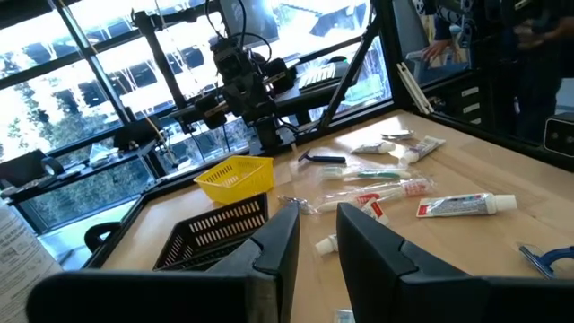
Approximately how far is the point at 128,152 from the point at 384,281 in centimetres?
232.6

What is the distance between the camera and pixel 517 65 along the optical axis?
0.75 m

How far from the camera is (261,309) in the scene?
4.2 centimetres

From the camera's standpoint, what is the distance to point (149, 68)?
9.722 feet

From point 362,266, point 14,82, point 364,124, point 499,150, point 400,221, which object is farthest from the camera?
point 14,82

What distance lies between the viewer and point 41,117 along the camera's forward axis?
9.751 feet

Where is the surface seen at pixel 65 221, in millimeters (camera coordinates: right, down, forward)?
(-2740, 688, 3504)

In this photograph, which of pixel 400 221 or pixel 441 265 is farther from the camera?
pixel 400 221

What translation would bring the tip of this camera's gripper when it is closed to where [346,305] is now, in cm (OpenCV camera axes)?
(4.6, 12.0, 17.7)

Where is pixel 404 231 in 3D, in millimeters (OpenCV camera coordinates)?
(139, 81, 352)

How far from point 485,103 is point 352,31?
2556 millimetres

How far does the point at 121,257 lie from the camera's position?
1.746 feet

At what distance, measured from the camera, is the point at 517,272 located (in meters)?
0.26

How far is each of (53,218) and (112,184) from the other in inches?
35.21

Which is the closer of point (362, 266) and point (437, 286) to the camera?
point (437, 286)

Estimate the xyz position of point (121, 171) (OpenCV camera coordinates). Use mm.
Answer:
(-1947, 83, 3341)

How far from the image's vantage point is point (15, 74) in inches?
110.88

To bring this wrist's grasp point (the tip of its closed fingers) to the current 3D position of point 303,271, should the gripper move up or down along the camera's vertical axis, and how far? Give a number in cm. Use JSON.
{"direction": "down", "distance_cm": 10.9}

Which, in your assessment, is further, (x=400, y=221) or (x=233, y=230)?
(x=233, y=230)

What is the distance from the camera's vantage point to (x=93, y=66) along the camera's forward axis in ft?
9.50

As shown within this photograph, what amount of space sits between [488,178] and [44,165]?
2.62 metres

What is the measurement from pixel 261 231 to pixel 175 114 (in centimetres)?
126.7

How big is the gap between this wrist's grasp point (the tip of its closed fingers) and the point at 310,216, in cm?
34.6

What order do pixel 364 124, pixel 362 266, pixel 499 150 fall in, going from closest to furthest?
pixel 362 266, pixel 499 150, pixel 364 124

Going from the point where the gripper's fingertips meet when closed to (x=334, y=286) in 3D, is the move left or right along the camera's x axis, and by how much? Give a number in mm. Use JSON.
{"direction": "right", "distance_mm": 39}

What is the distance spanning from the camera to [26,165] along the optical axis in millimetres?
2116

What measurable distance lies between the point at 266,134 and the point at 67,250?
3.16 m
